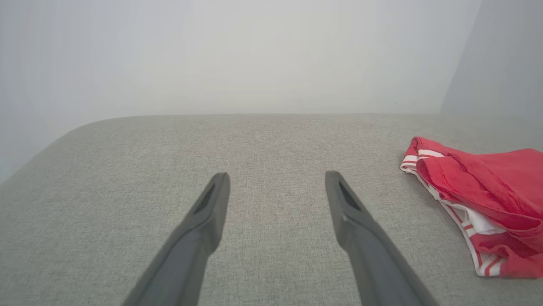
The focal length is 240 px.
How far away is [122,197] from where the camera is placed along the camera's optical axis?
0.291 meters

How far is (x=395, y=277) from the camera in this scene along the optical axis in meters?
0.061

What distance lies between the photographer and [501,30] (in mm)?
649

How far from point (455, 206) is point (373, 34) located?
0.543 meters

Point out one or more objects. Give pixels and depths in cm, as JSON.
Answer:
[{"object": "garment", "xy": [503, 204], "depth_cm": 22.3}]

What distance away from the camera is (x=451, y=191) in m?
0.250

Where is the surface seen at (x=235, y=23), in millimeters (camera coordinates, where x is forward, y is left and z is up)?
(589, 91, 322)

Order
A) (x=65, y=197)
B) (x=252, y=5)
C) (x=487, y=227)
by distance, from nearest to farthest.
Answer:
(x=487, y=227) < (x=65, y=197) < (x=252, y=5)

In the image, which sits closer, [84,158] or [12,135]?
[84,158]

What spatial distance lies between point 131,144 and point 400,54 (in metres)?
0.710

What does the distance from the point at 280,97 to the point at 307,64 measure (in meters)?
0.121

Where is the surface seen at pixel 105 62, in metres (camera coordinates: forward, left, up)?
(0.617, 0.428, 0.233)

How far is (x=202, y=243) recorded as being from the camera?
7.6 centimetres

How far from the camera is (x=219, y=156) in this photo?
13.89 inches

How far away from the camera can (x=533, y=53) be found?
691 mm

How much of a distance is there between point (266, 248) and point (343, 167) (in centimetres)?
15.6

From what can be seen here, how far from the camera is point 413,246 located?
0.772ft

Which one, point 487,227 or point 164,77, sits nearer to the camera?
point 487,227
